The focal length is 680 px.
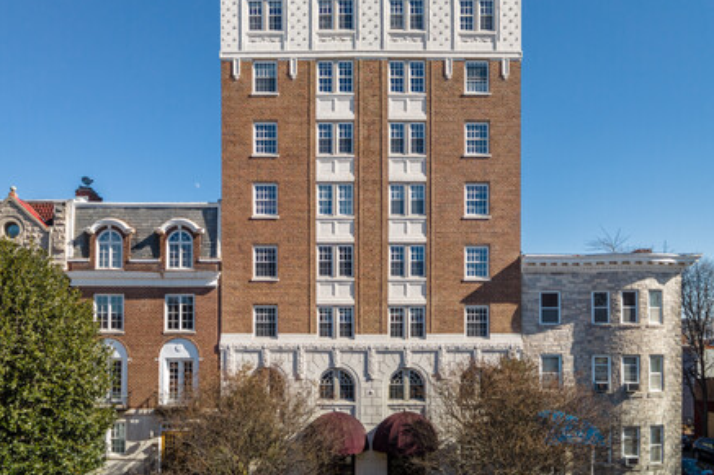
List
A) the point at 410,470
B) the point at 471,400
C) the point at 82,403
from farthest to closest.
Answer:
the point at 410,470
the point at 471,400
the point at 82,403

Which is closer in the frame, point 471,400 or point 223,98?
point 471,400

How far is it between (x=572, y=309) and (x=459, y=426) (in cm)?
930

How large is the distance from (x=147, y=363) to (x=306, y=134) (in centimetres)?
1460

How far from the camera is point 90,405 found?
24236 millimetres

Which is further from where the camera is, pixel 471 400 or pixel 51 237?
pixel 51 237

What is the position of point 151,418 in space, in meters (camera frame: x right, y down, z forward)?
(-10.53, 9.26, 35.19)

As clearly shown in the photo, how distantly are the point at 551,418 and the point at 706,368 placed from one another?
5155cm

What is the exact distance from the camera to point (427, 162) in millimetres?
36194

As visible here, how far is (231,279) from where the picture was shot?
36.1 meters

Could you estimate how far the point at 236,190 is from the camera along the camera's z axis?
36308 millimetres

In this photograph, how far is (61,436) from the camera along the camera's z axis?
910 inches

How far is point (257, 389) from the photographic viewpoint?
28.8 metres

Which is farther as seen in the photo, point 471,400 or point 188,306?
point 188,306

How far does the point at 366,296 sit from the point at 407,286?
2.24 m

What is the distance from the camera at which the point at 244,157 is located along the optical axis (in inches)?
1430

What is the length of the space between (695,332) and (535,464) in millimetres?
46423

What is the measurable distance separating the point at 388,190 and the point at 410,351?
8638 millimetres

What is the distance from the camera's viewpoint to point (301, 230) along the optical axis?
36.2 meters

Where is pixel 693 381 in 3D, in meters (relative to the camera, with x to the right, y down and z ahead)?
(34.70, 14.79, 69.68)

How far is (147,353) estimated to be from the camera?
35.7 m

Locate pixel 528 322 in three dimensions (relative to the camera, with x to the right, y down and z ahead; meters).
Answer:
(9.06, 4.47, 35.73)

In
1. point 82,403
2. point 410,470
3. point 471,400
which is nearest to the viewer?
point 82,403
